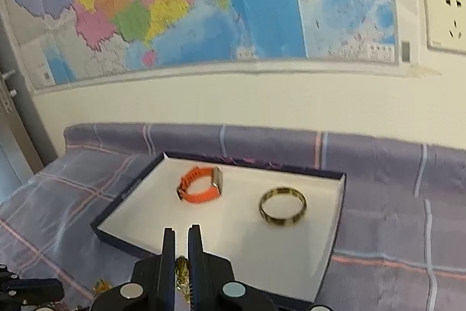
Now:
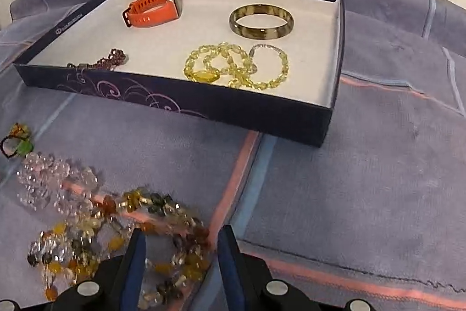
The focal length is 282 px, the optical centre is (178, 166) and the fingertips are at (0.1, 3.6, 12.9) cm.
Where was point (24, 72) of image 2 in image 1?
[99, 233]
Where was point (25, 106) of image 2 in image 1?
[104, 262]
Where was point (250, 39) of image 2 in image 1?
[272, 225]
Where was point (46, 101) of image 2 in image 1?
[122, 262]
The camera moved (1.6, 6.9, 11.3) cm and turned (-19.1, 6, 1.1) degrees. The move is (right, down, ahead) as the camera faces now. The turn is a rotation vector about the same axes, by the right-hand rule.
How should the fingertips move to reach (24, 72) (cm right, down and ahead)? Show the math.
In image 1: (99, 233)
Lens distortion: too large to triangulate
Estimated depth ~ 24.9 cm
Right of the camera ~ -16.1 cm
Down from the camera ~ -9.7 cm
Offset = (right, down, depth) - fingertips = (-16.1, -9.7, 24.9) - (0.1, 3.6, 12.9) = (-16.2, -13.3, 12.0) cm
Between the fingers? no
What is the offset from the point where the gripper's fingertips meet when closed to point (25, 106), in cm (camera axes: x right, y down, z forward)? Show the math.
In image 1: (104, 262)
Lens distortion: too large to triangulate
Estimated depth ~ 24.5 cm
Right of the camera ~ -15.1 cm
Down from the camera ~ -6.0 cm
Offset = (right, down, depth) - fingertips = (-15.1, -6.0, 24.5) - (0.1, 3.6, 12.9) = (-15.2, -9.6, 11.6) cm
Between the fingers? no
